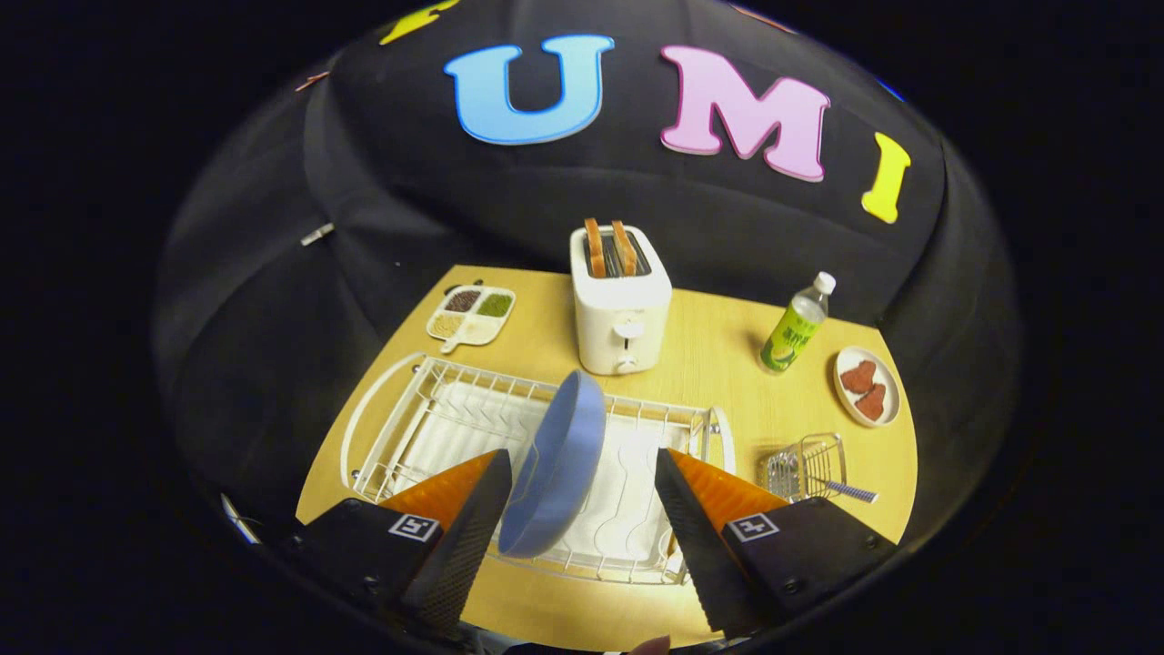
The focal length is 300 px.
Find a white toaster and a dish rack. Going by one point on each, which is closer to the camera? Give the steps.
White toaster: at (620, 301), depth ≈ 33.1 cm
Dish rack: at (470, 410), depth ≈ 37.8 cm
Depths: 33.1 < 37.8
Closer: white toaster
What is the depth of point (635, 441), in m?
0.352
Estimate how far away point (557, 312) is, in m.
0.537
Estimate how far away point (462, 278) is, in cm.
61.8
